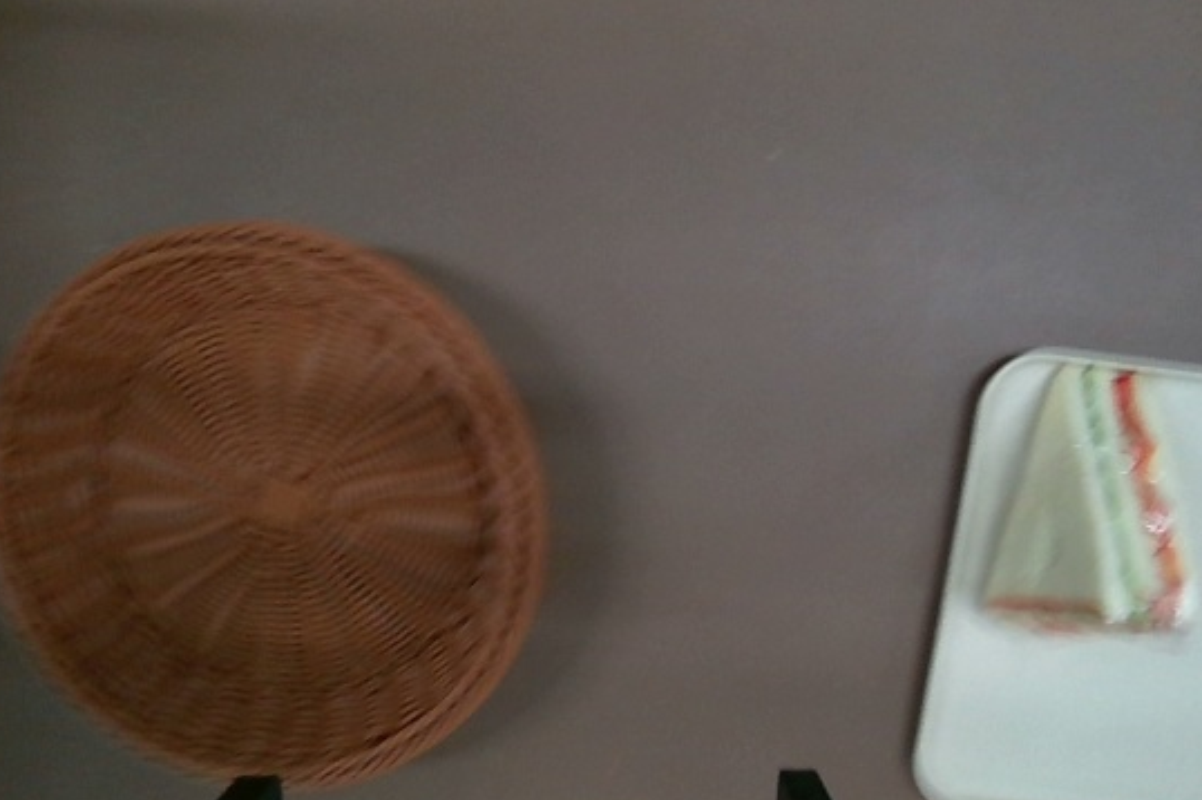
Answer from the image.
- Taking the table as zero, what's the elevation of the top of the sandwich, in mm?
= 98
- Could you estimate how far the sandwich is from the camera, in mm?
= 404
